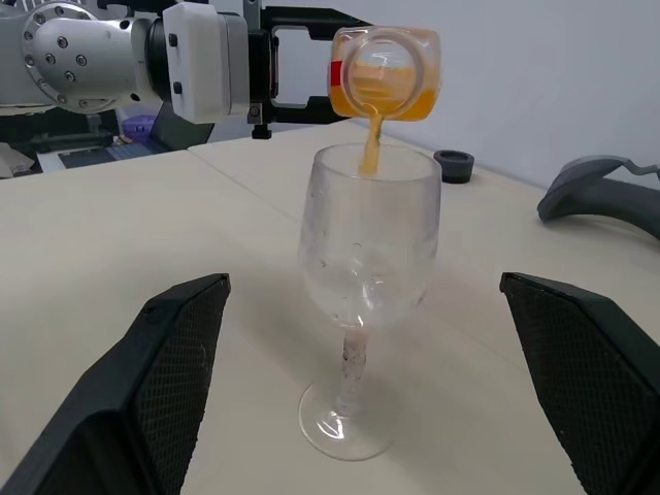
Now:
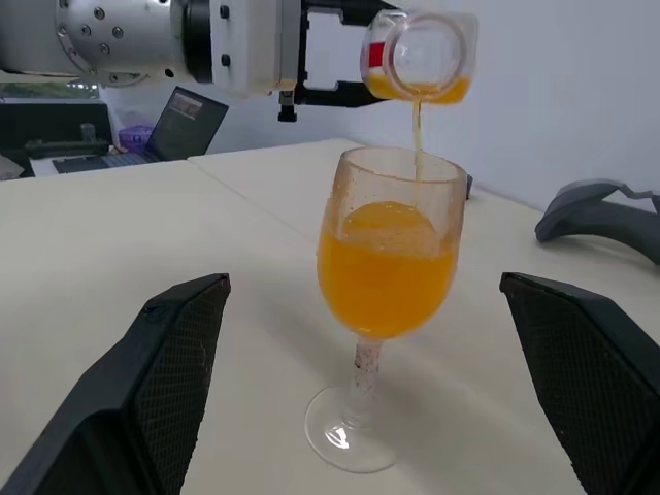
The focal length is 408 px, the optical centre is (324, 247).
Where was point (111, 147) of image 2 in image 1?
[116, 138]
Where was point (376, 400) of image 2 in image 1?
[369, 390]
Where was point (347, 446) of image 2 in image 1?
[342, 436]
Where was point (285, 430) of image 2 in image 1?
[278, 421]
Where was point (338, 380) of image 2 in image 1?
[332, 370]
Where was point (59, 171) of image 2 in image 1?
[65, 165]
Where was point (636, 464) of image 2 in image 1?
on the gripper
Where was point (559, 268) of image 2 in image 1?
[561, 249]
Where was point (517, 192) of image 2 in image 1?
[520, 170]
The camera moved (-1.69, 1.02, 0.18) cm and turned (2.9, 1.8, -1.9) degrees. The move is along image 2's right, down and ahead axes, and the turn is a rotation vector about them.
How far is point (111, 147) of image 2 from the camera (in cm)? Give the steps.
Same point in image 1: (116, 138)
Lens distortion: small
Corrected for the turn = (116, 138) rotated by (-2.9, -1.8, 1.9) degrees = (106, 151)
Parallax in x = 106 - 111 = -5 px, too small to triangulate
Estimated depth ≈ 100.4 cm
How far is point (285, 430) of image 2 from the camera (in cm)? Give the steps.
Same point in image 1: (278, 421)
Lens distortion: small
Corrected for the turn = (278, 421) rotated by (-2.9, -1.8, 1.9) degrees = (257, 445)
Parallax in x = 257 - 285 = -28 px
Pixels from centre = 257 - 324 = -67 px
Depth = (focal length · move right - pixels from centre · move ahead) / parallax = (408 · (-1.69) - (-67) · 0.18) / (-28) = (-689.52 - (-12.06)) / (-28) = -677.46 / (-28) = 24.2 cm
